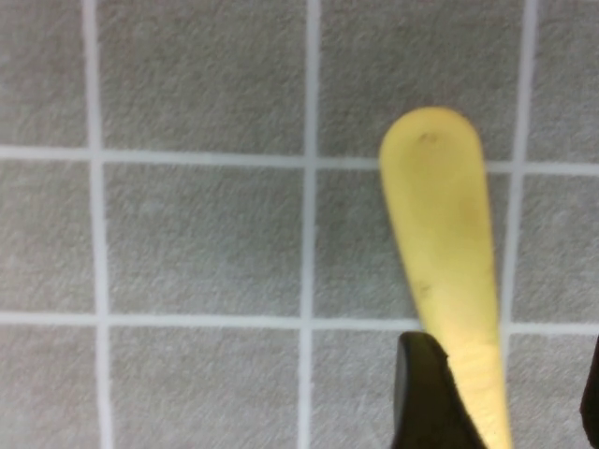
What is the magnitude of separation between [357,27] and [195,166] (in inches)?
2.09

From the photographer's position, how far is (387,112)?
0.143 metres

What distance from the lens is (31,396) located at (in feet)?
0.494

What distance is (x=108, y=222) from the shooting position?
0.145m

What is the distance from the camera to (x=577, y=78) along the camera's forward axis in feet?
0.472

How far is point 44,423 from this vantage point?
0.498 feet

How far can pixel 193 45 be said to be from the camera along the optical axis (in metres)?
0.140

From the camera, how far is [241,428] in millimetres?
154

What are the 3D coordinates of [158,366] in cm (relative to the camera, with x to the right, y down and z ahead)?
(-3.6, 3.6, 15.0)

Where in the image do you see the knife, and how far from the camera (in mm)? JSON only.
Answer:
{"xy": [445, 243], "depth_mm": 135}

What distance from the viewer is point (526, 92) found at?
14.4 centimetres

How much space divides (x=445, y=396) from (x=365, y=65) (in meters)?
0.087

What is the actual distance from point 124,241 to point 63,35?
0.052m

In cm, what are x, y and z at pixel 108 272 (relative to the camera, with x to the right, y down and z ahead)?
(-4.8, 1.0, 14.6)
